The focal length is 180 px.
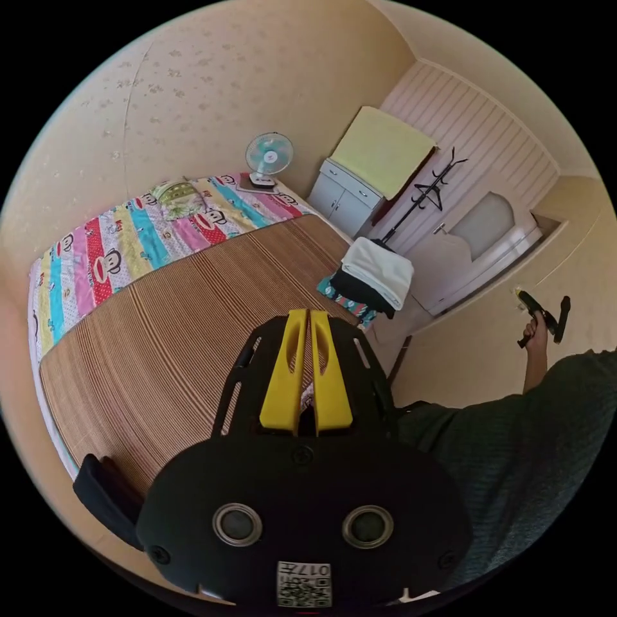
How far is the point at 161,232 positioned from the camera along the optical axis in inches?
27.21

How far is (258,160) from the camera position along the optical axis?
999mm

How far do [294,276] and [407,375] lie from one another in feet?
4.283

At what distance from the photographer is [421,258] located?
81.39 inches

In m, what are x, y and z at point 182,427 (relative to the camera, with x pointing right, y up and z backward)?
(-0.399, -0.346, -0.407)

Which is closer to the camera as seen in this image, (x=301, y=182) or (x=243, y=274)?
(x=243, y=274)

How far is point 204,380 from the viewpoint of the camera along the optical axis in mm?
509

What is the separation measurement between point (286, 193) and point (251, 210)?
1.467 feet

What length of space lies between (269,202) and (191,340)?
107.3cm

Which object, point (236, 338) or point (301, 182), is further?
point (301, 182)

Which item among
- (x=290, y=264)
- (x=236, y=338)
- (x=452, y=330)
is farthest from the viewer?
(x=452, y=330)

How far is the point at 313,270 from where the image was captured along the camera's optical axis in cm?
94.0

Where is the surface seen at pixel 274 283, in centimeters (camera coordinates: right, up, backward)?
(-17.4, 14.5, -80.9)

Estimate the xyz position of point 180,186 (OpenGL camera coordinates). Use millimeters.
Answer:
(-842, 816, -791)

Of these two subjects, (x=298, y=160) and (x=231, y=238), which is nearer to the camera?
(x=231, y=238)

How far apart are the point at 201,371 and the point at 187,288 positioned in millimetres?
342

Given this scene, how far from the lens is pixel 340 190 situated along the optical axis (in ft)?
5.909

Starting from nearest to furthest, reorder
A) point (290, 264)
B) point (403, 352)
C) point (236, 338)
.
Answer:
point (236, 338) → point (290, 264) → point (403, 352)

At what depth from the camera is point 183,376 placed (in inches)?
19.05

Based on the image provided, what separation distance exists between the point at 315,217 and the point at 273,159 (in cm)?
56.0

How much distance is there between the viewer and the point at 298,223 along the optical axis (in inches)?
43.54

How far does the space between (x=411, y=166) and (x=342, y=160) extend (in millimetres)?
781

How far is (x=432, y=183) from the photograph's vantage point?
4.648 ft
